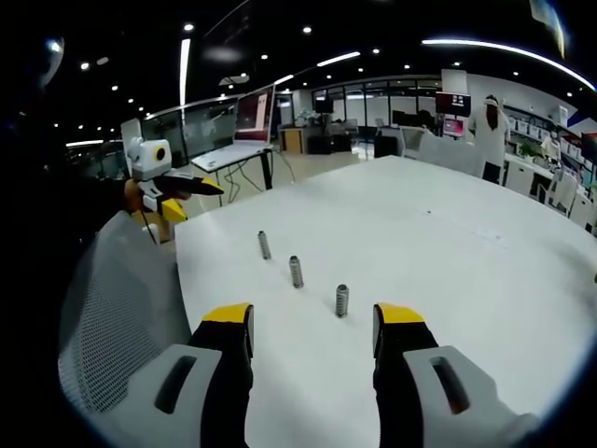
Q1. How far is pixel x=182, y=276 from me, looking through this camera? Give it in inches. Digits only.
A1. 13.3

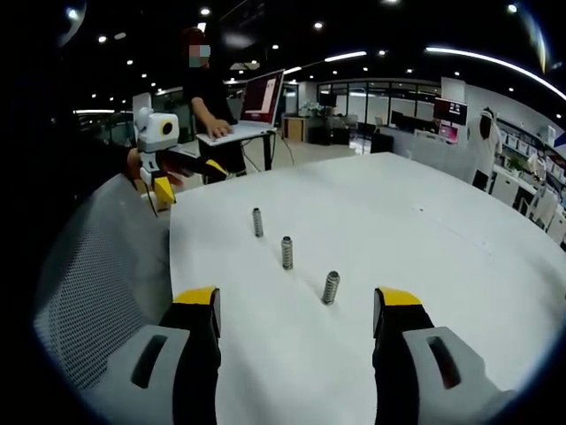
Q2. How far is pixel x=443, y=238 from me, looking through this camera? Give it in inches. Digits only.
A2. 12.8

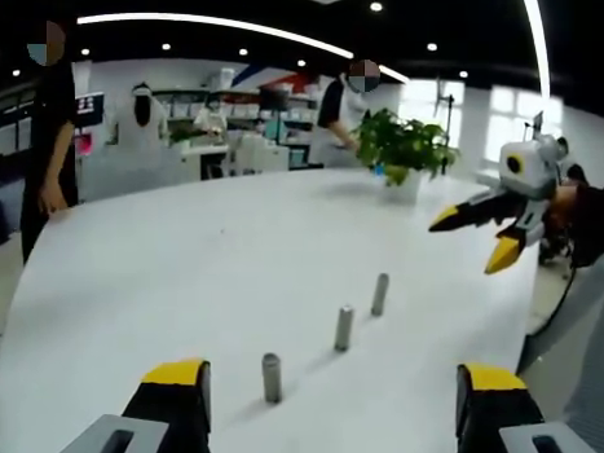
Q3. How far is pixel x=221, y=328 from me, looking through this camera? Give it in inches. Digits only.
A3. 12.1

